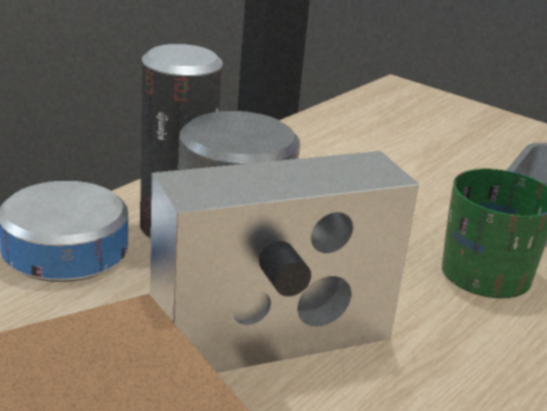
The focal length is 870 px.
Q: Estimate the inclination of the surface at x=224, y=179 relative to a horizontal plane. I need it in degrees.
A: 0 degrees
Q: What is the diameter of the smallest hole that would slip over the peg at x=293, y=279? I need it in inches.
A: 0.8 inches
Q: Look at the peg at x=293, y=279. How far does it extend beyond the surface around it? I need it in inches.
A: 0.9 inches
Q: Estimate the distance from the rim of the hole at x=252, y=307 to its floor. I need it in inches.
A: 0.2 inches
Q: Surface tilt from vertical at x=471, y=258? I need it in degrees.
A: 4 degrees
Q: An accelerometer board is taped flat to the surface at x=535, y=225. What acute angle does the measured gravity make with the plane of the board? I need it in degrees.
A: 2 degrees
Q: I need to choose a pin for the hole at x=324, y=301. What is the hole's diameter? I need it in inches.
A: 1.4 inches
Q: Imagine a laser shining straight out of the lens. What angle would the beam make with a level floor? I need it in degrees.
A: 28 degrees
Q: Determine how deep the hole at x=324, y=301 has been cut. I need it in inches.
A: 0.7 inches
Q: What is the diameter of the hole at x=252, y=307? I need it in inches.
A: 0.9 inches
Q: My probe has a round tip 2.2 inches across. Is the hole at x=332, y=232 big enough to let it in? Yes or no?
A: no
